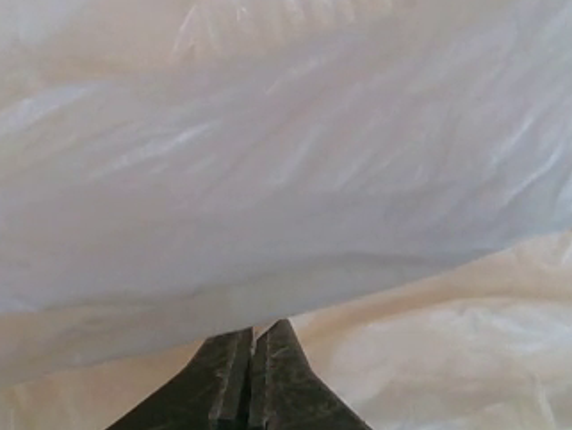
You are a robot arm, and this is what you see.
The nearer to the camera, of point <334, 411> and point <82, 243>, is point <334, 411>.
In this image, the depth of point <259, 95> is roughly 6.9 in.
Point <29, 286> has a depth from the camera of 6.7 in.
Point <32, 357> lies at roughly 7.0 in from the camera.
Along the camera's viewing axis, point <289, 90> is 6.9 in out.
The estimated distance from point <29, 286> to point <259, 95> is 2.9 in.
